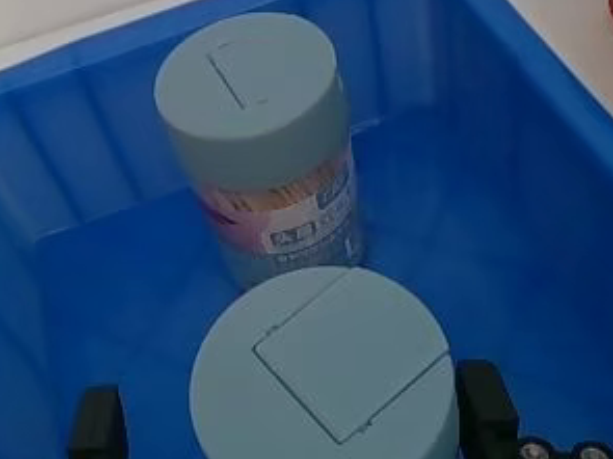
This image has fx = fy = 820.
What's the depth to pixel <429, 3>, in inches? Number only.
10.5

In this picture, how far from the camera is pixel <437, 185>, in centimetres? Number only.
28.2

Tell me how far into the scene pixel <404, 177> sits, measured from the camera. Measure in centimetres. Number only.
28.6

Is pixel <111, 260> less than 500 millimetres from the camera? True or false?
True

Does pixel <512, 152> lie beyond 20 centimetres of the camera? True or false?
True

